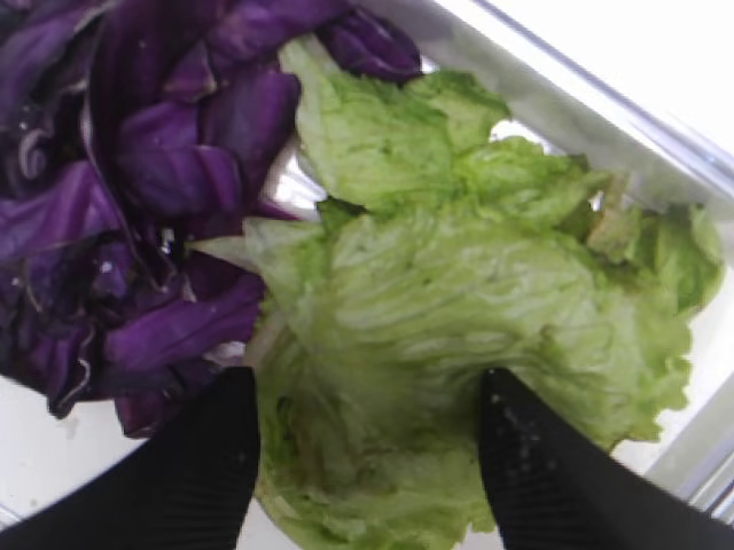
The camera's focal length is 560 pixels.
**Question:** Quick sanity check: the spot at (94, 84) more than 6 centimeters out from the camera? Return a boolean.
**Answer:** true

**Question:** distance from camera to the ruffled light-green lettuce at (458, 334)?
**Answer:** Along the camera's viewing axis, the ruffled light-green lettuce at (458, 334) is 11.3 centimeters out.

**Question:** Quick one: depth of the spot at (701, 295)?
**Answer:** The distance between the camera and the spot at (701, 295) comes out to 12.2 centimeters.

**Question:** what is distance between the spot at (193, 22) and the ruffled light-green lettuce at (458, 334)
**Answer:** Between the spot at (193, 22) and the ruffled light-green lettuce at (458, 334), the distance is 8.5 centimeters.

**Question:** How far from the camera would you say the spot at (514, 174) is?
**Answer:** Seen from the camera, the spot at (514, 174) lies at a depth of 12.5 centimeters.

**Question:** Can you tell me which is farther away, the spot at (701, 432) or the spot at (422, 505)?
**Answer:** Comparing the spot at (422, 505) and the spot at (701, 432), the more distant object is the spot at (701, 432).

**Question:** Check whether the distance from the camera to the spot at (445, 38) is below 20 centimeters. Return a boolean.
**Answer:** true

